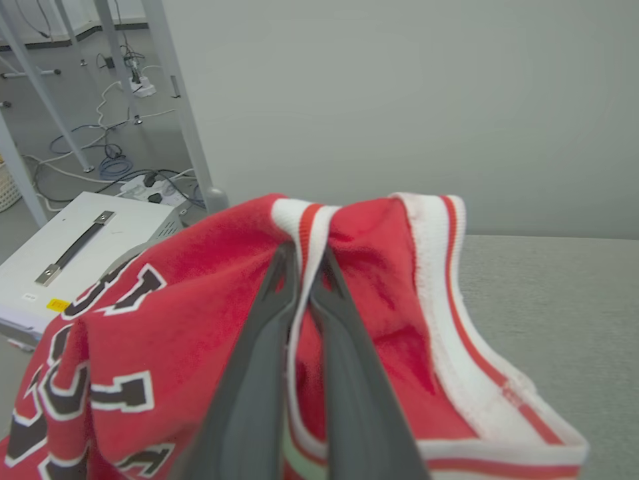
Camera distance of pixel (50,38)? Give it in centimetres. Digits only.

189.4

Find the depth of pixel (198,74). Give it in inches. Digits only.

17.7

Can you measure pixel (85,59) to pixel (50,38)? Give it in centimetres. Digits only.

34.2

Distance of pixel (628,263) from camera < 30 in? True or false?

True

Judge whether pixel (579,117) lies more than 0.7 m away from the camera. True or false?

False

